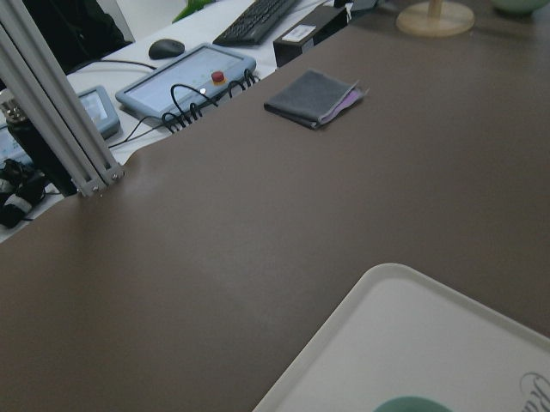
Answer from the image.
The z-distance from the camera to the spot at pixel (467,392) is 13.0 in.
Taking depth into account, the spot at pixel (65,331) and the spot at pixel (128,147) are 18.9 in apart.
In the real scene, the spot at pixel (375,241) and the spot at pixel (467,392) are separated by 6.9 in, point to point.
The z-distance from the camera to the spot at pixel (65,331) is 17.2 in.
The direct distance between the spot at pixel (94,268) and the spot at pixel (39,127) works out to 7.6 in.
Comparing the spot at pixel (94,268) with the spot at pixel (128,147), the nearer to the camera is the spot at pixel (94,268).
